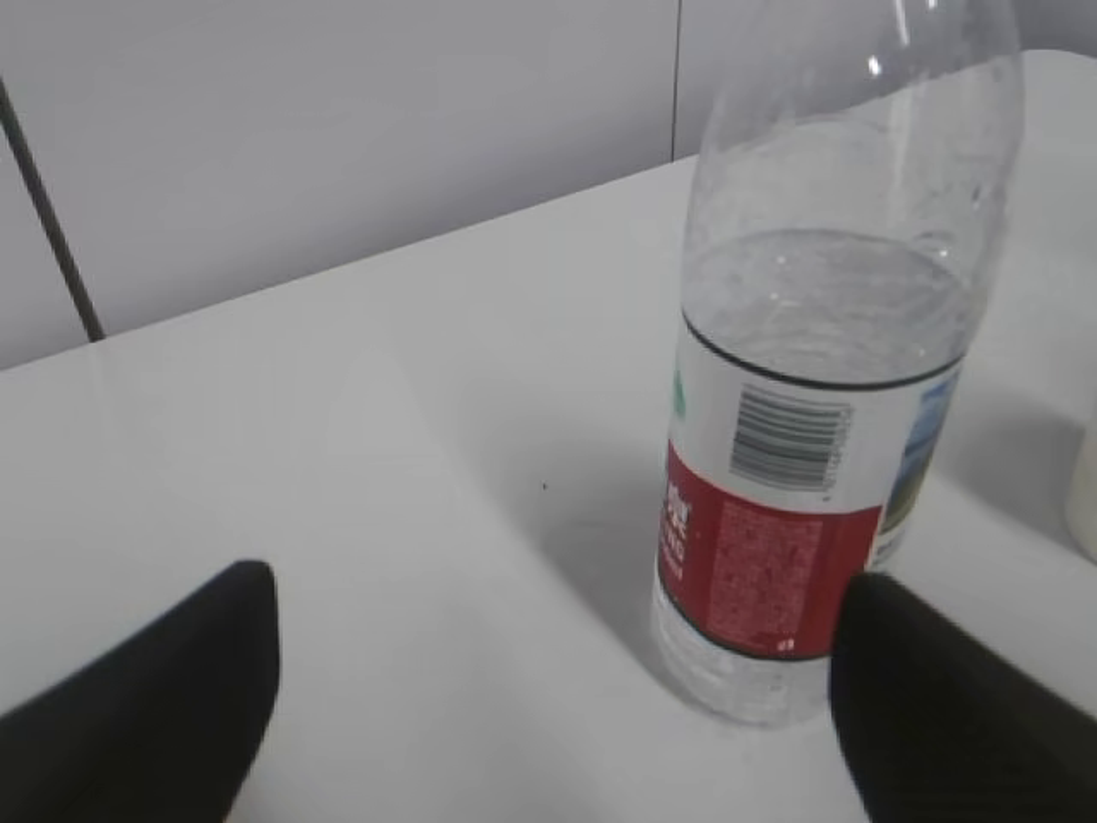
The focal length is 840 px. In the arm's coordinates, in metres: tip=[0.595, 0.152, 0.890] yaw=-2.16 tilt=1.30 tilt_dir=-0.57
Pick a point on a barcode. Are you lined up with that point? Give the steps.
Barcode: pixel (791, 438)
Going straight down, the gripper lands: below the image
Offset right in the image ≈ 0.047 m
Offset up in the image ≈ 0.056 m
Image right, in the arm's axes = (cos(yaw), sin(yaw)) = (cos(-2.16), sin(-2.16)) = (-0.556, -0.831)
Image up, in the arm's axes = (-sin(yaw), cos(yaw)) = (0.831, -0.556)
Move = offset right * image right + offset up * image up = 0.047 * (-0.556, -0.831) + 0.056 * (0.831, -0.556) = (0.020, -0.070) m
Target = tip + move = (0.595, 0.152) + (0.020, -0.070) = (0.615, 0.082) m
Length of the move = sqrt(0.020^2 + (-0.070)^2) = 0.073 m
Lined up (within 0.02 m)? 0.073 >= 0.02, so no
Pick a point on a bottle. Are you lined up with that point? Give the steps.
Bottle: pixel (863, 138)
Going straight down, the gripper lands: below the image
Offset right in the image ≈ 0.060 m
Offset up in the image ≈ 0.079 m
Image right, in the arm's axes = (cos(yaw), sin(yaw)) = (cos(-2.16), sin(-2.16)) = (-0.556, -0.831)
Image up, in the arm's axes = (-sin(yaw), cos(yaw)) = (0.831, -0.556)
Move = offset right * image right + offset up * image up = 0.060 * (-0.556, -0.831) + 0.079 * (0.831, -0.556) = (0.032, -0.094) m
Target = tip + move = (0.595, 0.152) + (0.032, -0.094) = (0.627, 0.058) m
Length of the move = sqrt(0.032^2 + (-0.094)^2) = 0.099 m
Lined up (within 0.02 m)? 0.099 >= 0.02, so no
